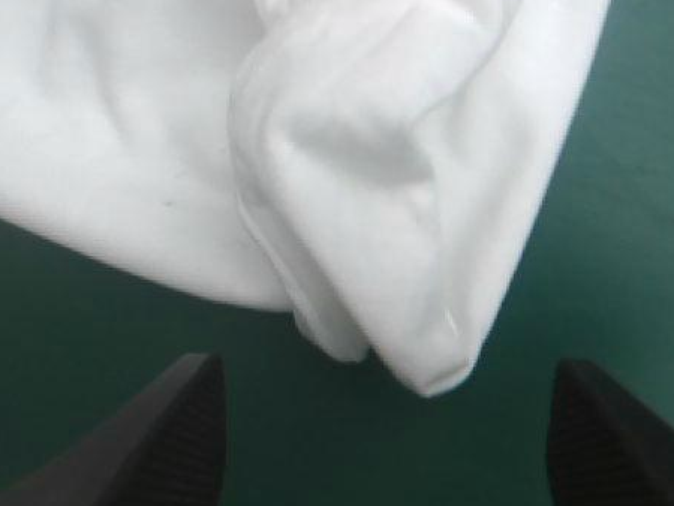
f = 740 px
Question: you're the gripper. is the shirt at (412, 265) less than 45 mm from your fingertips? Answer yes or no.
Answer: Yes.

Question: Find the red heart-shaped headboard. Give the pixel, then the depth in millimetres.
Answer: I can't spot any red heart-shaped headboard.

